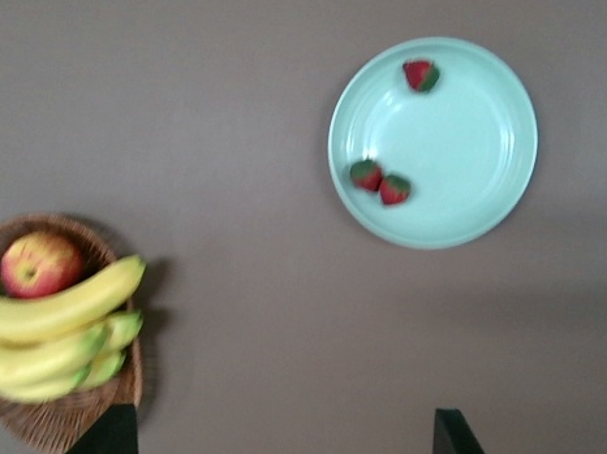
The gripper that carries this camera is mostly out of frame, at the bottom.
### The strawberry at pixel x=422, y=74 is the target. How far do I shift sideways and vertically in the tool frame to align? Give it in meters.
0.109 meters right and 0.196 meters up.

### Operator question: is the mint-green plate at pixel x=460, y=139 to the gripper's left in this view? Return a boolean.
False

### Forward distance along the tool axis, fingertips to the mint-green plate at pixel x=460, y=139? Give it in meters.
Approximately 0.353 meters.

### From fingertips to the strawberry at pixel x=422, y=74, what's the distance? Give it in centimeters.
Approximately 39.9 centimeters.

